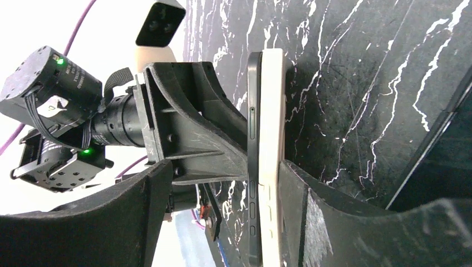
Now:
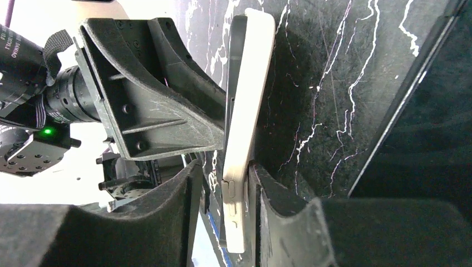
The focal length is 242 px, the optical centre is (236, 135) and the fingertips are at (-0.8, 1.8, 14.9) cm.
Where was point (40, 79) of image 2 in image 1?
[95, 106]
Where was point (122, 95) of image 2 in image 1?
[169, 126]
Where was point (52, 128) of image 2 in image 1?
[91, 149]
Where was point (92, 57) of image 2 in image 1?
[150, 93]
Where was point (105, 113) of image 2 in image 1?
[152, 140]
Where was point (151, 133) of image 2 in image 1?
[189, 161]
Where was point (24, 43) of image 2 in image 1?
[87, 76]
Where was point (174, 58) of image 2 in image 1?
[212, 95]
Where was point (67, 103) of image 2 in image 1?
[112, 128]
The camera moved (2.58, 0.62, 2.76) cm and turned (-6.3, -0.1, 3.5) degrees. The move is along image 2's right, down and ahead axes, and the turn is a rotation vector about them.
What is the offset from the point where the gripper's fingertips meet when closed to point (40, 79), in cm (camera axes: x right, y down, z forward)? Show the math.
In image 1: (95, 106)
Lens distortion: small
With the camera's turn undone = (95, 106) rotated by (6.3, 0.1, -3.5) degrees = (91, 87)
Disparity in x = 91 - 40 = 51 px
Pixels from centre = 91 - 236 = -145 px
Depth = (focal length * move right - pixels from centre * move ahead) / disparity = (242 * 2.58 - (-145) * 2.76) / 51 = (624.36 - (-400.2)) / 51 = 1024.56 / 51 = 20.1 cm
Right of the camera ~ -16.5 cm
Down from the camera ~ -4.8 cm
Offset = (right, down, depth) - fingertips = (-16.5, -4.8, 20.1) - (-0.8, 1.8, 14.9) = (-15.7, -6.6, 5.2) cm
Between the fingers? no
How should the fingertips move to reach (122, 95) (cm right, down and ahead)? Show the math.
In image 1: (169, 126)
Lens distortion: small
With the camera's turn undone = (169, 126) rotated by (6.3, 0.1, -3.5) degrees = (168, 103)
Disparity in x = 168 - 122 = 46 px
Pixels from centre = 168 - 236 = -68 px
Depth = (focal length * move right - pixels from centre * move ahead) / disparity = (242 * 2.58 - (-68) * 2.76) / 46 = (624.36 - (-187.68)) / 46 = 812.04 / 46 = 17.7 cm
Right of the camera = (x - centre x) * depth / focal length = (122 - 236) * 17.7 / 242 = -8.3 cm
Down from the camera = (y - centre y) * depth / focal length = (95 - 135) * 17.7 / 242 = -2.9 cm
Offset = (right, down, depth) - fingertips = (-8.3, -2.9, 17.7) - (-0.8, 1.8, 14.9) = (-7.5, -4.7, 2.8) cm
Between the fingers? no
